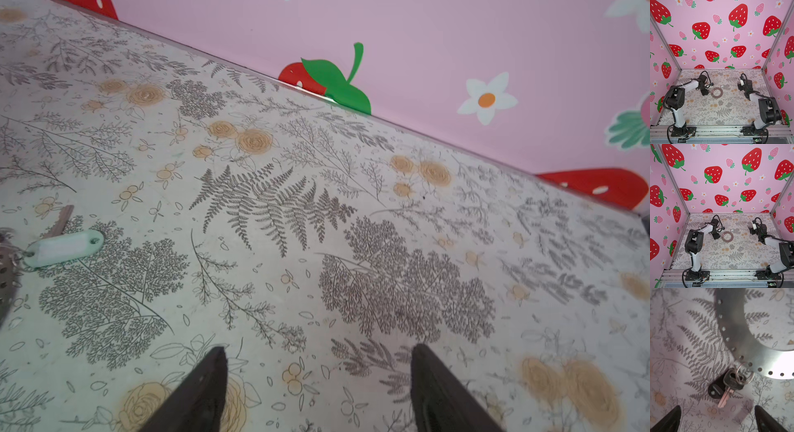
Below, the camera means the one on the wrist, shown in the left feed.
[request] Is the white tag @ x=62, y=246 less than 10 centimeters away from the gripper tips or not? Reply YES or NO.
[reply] NO.
